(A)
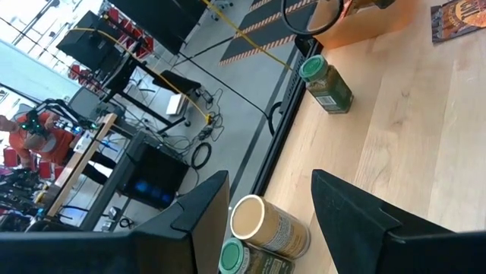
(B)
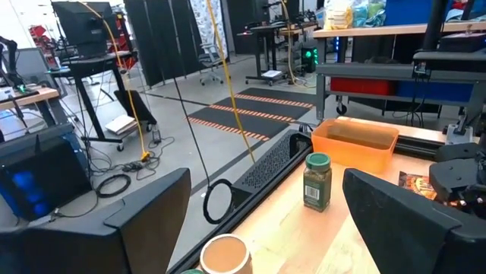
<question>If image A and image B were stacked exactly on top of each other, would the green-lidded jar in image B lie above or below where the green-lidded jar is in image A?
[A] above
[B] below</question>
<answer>B</answer>
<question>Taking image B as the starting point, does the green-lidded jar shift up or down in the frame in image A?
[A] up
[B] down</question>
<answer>A</answer>
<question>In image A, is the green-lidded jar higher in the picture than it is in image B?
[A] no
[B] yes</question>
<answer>B</answer>
